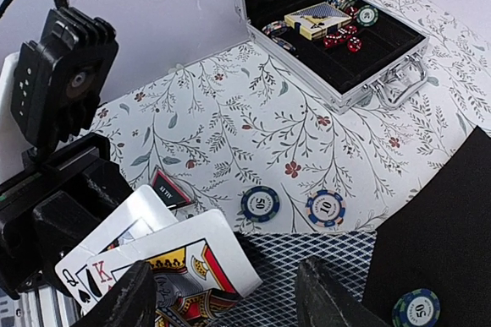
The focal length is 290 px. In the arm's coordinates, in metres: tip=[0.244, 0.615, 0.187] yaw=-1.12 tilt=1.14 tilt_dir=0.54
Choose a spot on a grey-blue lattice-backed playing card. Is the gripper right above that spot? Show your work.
Grey-blue lattice-backed playing card: at (275, 254)
Spot straight below the gripper: (225, 272)
Gap right in the image ~ 0.018 m
Gap up in the image ~ 0.003 m
Image right, in the arm's axes = (cos(yaw), sin(yaw)) = (cos(-1.12), sin(-1.12)) = (0.436, -0.900)
Image up, in the arm's axes = (-sin(yaw), cos(yaw)) = (0.900, 0.436)
Move = gap right * image right + gap up * image up = 0.018 * (0.436, -0.900) + 0.003 * (0.900, 0.436) = (0.011, -0.015) m
New position = tip + move = (0.244, 0.615) + (0.011, -0.015) = (0.255, 0.600) m
Distance to move = sqrt(0.011**2 + (-0.015)**2) = 0.019 m
Lined up (within 0.02 m)? 0.019 < 0.02, so yes
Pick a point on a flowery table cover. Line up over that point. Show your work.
Flowery table cover: at (230, 123)
Spot straight below the gripper: (225, 272)
Gap right in the image ~ -0.024 m
Gap up in the image ~ 0.210 m
Image right, in the arm's axes = (cos(yaw), sin(yaw)) = (cos(-1.12), sin(-1.12)) = (0.436, -0.900)
Image up, in the arm's axes = (-sin(yaw), cos(yaw)) = (0.900, 0.436)
Move = gap right * image right + gap up * image up = -0.024 * (0.436, -0.900) + 0.210 * (0.900, 0.436) = (0.179, 0.113) m
New position = tip + move = (0.244, 0.615) + (0.179, 0.113) = (0.423, 0.728) m
Distance to move = sqrt(0.179**2 + 0.113**2) = 0.212 m
Lined up already (within 0.02 m)? 0.212 >= 0.02, so no
